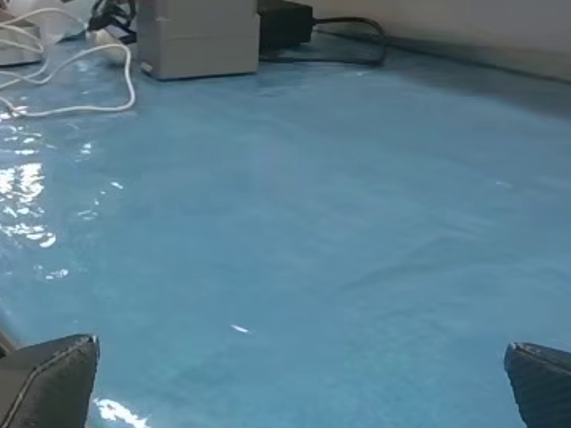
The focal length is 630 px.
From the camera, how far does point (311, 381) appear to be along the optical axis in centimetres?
24.1

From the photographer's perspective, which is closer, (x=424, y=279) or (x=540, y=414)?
(x=540, y=414)

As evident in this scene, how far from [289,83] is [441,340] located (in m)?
0.491

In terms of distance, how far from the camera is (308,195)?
42.3 cm

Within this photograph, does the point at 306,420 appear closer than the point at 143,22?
Yes

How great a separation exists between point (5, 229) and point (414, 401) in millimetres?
247

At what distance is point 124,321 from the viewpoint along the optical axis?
0.272m

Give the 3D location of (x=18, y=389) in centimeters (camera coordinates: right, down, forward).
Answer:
(-3.4, 2.2, 7.5)

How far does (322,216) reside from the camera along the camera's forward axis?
39.0 cm

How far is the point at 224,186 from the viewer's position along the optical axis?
1.412 ft

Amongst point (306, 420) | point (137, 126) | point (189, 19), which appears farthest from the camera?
point (189, 19)

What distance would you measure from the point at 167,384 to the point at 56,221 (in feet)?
0.559

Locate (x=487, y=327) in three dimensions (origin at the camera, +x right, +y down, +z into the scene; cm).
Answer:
(9.0, 5.2, 28.5)

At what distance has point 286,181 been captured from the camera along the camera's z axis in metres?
0.443

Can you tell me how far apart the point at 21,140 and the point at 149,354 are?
314 millimetres

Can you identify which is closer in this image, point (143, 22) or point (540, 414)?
point (540, 414)

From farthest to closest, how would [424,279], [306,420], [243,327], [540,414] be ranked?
[424,279]
[243,327]
[306,420]
[540,414]

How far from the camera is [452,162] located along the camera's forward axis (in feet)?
1.641

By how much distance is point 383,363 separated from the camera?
10.04 inches

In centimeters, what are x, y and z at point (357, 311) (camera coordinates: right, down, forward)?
(3.3, 4.6, 29.1)

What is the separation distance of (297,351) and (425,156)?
11.43 inches

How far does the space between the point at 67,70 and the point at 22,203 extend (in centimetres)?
37.8

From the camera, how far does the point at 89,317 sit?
272mm
